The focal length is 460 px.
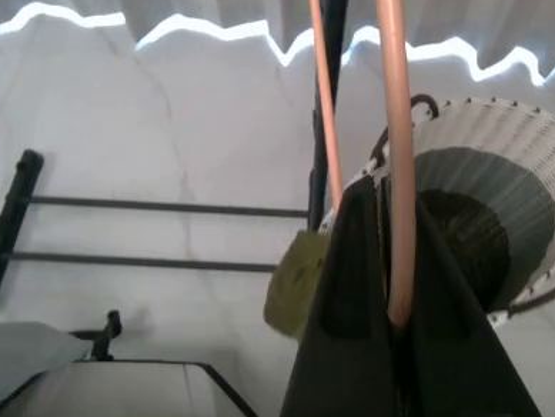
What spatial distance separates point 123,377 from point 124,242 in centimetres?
44.2

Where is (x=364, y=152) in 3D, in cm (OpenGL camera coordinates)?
(23.2, 15.0, -120.2)

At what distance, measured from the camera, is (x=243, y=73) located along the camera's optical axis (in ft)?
4.302

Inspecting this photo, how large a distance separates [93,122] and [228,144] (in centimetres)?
36.2

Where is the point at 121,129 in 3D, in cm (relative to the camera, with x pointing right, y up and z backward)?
(-40.1, 20.8, -126.2)

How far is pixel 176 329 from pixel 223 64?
2.389ft

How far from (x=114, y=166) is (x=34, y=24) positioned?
0.533 metres

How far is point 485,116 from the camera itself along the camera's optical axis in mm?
741

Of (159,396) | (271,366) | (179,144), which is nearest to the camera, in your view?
(159,396)

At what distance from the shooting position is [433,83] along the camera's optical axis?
1.279 m

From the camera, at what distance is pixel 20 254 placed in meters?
1.125

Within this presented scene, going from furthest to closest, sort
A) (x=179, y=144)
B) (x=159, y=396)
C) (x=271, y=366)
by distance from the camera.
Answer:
1. (x=179, y=144)
2. (x=271, y=366)
3. (x=159, y=396)

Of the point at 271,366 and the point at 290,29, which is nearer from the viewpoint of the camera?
the point at 271,366

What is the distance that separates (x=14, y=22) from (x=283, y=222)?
38.20 inches

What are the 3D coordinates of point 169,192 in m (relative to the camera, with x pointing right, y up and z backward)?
(-0.263, 0.041, -1.182)

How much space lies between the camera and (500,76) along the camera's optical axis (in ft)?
4.190

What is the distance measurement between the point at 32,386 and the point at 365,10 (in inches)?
43.81

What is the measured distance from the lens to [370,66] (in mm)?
1305

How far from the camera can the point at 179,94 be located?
129.3 centimetres

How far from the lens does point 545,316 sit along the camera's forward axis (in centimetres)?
99.9

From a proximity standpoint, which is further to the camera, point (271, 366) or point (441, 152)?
point (271, 366)

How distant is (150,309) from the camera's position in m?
1.067
